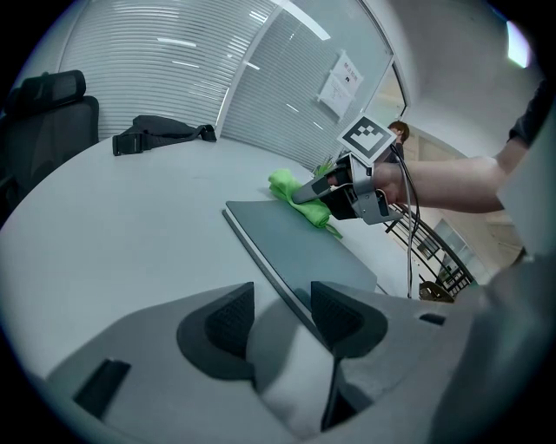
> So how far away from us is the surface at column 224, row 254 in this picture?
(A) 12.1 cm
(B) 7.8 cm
(A)
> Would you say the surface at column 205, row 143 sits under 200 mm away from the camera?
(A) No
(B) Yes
(A)
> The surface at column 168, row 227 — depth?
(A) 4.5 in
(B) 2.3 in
(A)
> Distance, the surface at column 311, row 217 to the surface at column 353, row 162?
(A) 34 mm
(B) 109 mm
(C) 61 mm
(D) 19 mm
(B)
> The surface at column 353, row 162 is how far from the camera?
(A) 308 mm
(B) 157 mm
(B)
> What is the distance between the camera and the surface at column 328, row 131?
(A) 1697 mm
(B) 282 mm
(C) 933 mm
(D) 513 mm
(C)
